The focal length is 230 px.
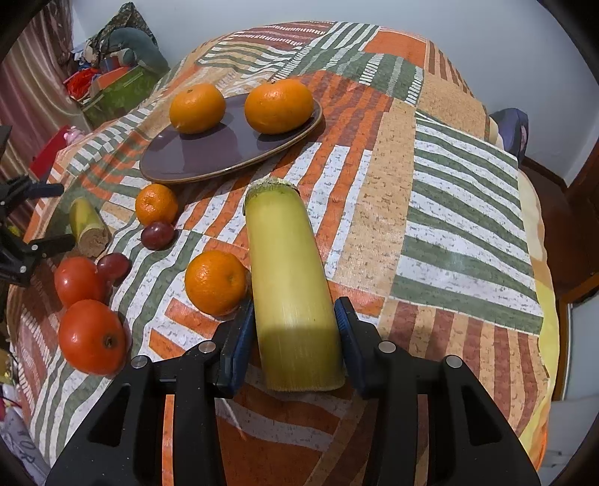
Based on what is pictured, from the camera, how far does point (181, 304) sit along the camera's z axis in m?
0.121

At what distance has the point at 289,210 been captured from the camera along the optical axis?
0.121 m

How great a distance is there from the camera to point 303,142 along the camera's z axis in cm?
17.9

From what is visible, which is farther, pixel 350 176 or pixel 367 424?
pixel 350 176

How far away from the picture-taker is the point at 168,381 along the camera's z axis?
6.2cm

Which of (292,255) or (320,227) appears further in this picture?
(320,227)

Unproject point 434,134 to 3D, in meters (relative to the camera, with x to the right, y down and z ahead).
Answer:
(0.132, -0.106, 0.168)

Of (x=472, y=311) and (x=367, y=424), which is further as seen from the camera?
(x=472, y=311)

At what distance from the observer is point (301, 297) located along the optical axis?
0.097 meters

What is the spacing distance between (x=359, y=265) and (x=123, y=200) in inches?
9.29

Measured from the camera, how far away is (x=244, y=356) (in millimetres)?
79

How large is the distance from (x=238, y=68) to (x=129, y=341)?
43.4 centimetres

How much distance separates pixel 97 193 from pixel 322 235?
0.975 ft

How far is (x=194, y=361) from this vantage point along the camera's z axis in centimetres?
6.8

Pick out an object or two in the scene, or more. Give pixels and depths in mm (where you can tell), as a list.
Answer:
- striped tablecloth [449,194]: 138 mm
- green box [120,86]

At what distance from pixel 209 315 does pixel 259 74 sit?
0.356 metres

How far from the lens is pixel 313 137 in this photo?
18.2 centimetres

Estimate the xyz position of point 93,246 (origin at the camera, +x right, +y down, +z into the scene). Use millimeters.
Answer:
(-190, -1, 160)
